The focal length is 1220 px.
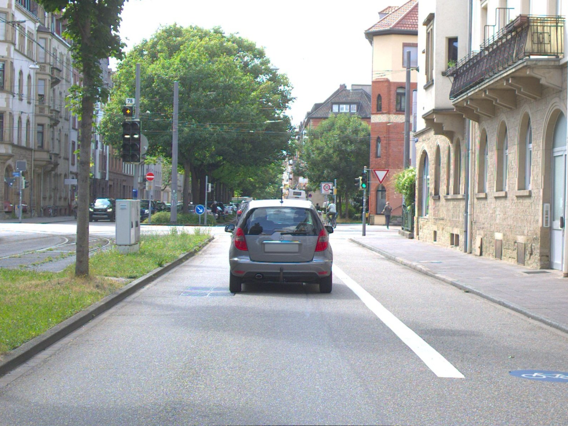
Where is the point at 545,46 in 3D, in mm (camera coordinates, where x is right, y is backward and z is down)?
(5562, -25841, -3521)

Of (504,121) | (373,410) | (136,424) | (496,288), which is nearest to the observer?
(136,424)

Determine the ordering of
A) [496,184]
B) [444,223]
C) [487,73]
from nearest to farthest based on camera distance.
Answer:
[487,73], [496,184], [444,223]

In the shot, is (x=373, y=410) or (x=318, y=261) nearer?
(x=373, y=410)

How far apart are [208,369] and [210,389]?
3.82ft

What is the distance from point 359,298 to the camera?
19594mm

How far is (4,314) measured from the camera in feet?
47.8

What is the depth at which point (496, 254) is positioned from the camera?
114ft

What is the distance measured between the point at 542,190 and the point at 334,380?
64.8ft

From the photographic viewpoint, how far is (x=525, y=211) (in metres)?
30.9

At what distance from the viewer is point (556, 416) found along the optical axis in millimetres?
8796

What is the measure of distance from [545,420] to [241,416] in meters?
2.20

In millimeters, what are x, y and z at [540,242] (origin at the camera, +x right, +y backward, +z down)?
(6090, -28773, 691)

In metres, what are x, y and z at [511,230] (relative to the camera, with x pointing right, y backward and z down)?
(6.11, -32.64, 0.48)

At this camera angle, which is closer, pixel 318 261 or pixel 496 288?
pixel 318 261

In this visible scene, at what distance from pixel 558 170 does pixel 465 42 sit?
50.5 feet

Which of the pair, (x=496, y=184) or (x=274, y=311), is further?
(x=496, y=184)

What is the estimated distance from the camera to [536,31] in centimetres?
2624

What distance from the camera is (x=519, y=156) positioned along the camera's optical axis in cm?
3168

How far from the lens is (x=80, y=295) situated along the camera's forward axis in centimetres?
1743

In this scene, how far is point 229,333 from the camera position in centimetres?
1389

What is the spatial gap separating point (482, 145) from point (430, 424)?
2962 cm

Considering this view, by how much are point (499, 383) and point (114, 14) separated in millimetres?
12126
